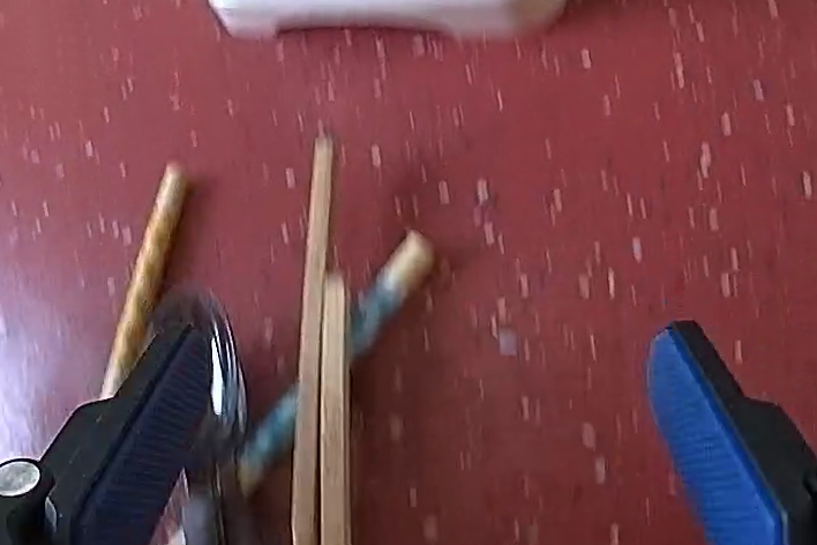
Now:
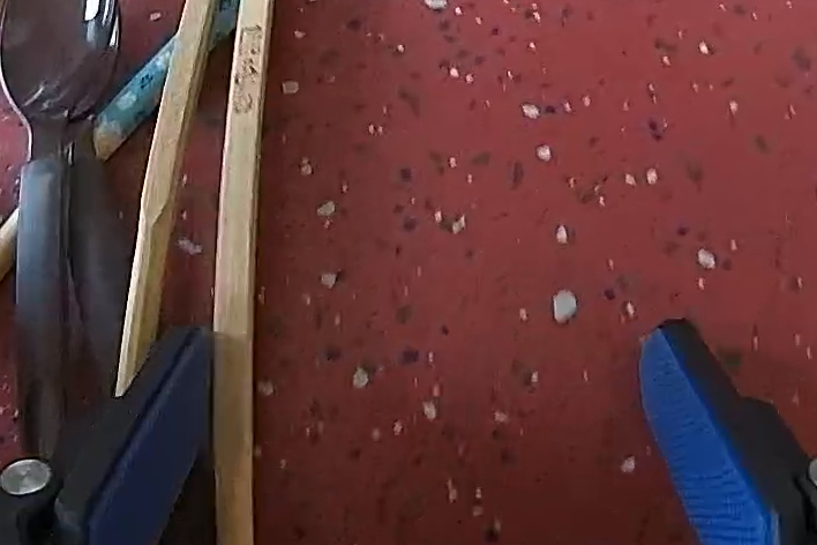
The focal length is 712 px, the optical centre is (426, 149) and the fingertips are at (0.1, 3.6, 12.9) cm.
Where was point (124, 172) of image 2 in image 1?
[269, 499]
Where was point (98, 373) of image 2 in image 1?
out of view
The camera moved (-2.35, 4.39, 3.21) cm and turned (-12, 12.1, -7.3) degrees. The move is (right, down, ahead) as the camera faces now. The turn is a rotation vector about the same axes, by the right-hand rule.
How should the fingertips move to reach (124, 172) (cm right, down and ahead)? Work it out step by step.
Same point in image 1: (269, 499)
Lens distortion: too large to triangulate
Depth by eye ≈ 13.8 cm
Right of the camera ≈ -6.3 cm
Down from the camera ≈ 0.5 cm
Offset = (right, down, depth) − fingertips = (-6.3, 0.5, 13.8) − (0.1, 3.6, 12.9) = (-6.4, -3.1, 0.9) cm
If I closed now, would that point be between the fingertips? no
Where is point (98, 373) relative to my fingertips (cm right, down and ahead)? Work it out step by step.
Same point in image 1: out of view, so can't triangulate
Depth by eye ≈ 11.6 cm
Right of the camera ≈ -6.0 cm
Down from the camera ≈ 4.1 cm
Offset = (right, down, depth) − fingertips = (-6.0, 4.1, 11.6) − (0.1, 3.6, 12.9) = (-6.1, 0.5, -1.3) cm
If I closed now, would that point be between the fingertips? no
